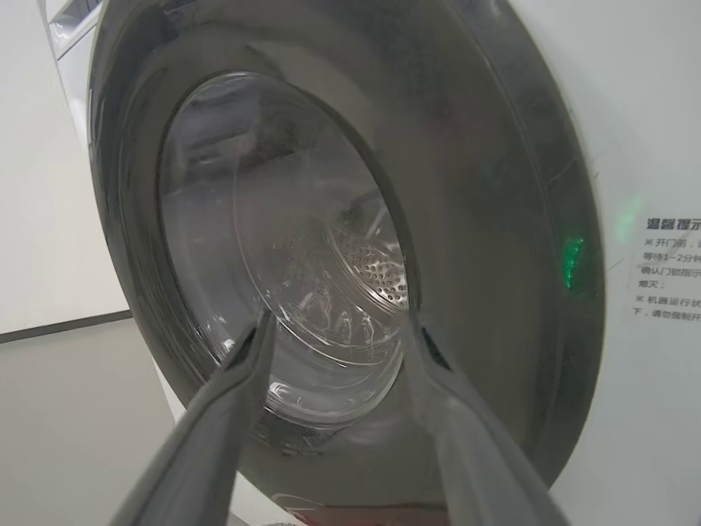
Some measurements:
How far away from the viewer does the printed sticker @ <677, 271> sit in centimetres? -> From where the picture was taken, the printed sticker @ <677, 271> is about 16.1 centimetres away.
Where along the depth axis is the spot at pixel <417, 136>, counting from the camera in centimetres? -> The spot at pixel <417, 136> appears at a camera distance of 16.2 centimetres.
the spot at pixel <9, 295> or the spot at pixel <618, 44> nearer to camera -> Between the spot at pixel <9, 295> and the spot at pixel <618, 44>, the lens is nearest to the spot at pixel <618, 44>.
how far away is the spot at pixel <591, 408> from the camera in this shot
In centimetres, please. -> The spot at pixel <591, 408> has a depth from the camera of 20.0 centimetres.
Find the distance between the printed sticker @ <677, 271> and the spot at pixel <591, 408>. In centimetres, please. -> The direct distance between the printed sticker @ <677, 271> and the spot at pixel <591, 408> works out to 8.5 centimetres.
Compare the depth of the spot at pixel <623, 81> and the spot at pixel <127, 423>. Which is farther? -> Between the spot at pixel <623, 81> and the spot at pixel <127, 423>, the one lying at greater depth is the spot at pixel <127, 423>.
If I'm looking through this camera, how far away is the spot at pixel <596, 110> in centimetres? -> Relative to the camera, the spot at pixel <596, 110> sits at a depth of 15.8 centimetres.
